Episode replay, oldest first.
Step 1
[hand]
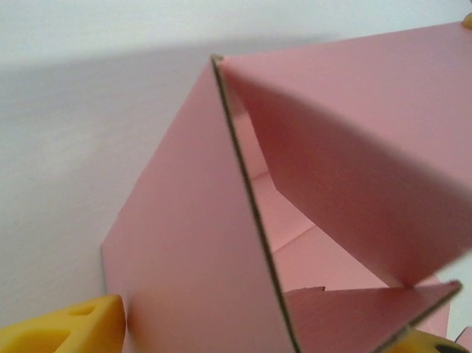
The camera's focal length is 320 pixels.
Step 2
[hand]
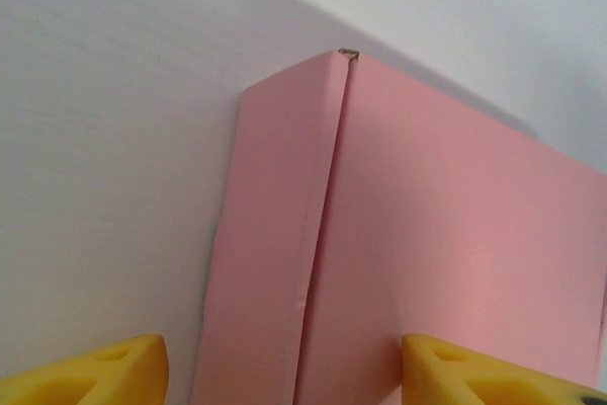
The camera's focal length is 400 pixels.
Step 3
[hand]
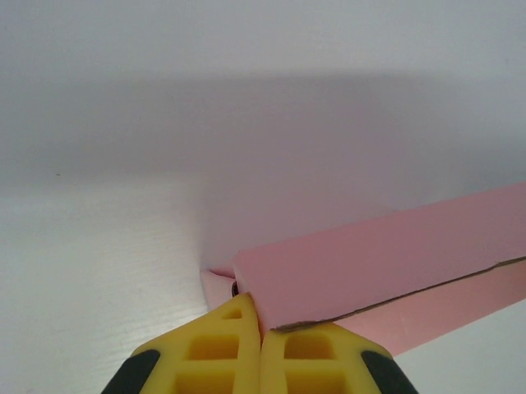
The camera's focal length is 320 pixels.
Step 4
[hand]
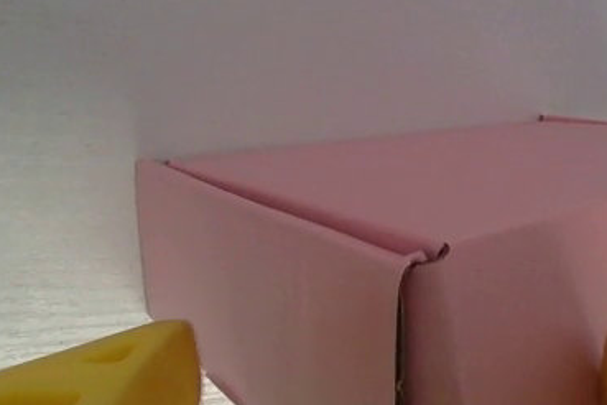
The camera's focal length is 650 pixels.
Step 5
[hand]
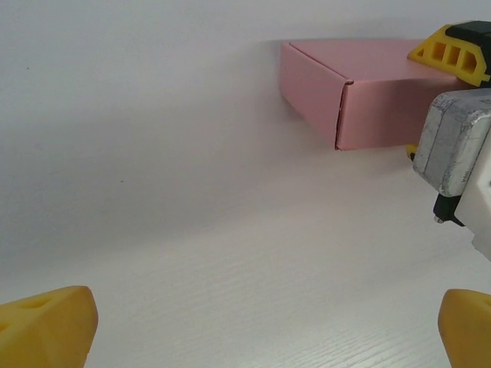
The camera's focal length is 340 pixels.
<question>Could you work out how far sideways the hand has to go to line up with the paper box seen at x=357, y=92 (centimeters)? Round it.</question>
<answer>right: 4</answer>
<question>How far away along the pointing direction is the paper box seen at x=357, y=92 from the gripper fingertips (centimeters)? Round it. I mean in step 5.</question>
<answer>11</answer>
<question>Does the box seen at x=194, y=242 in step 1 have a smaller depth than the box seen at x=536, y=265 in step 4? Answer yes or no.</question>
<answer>Yes.</answer>
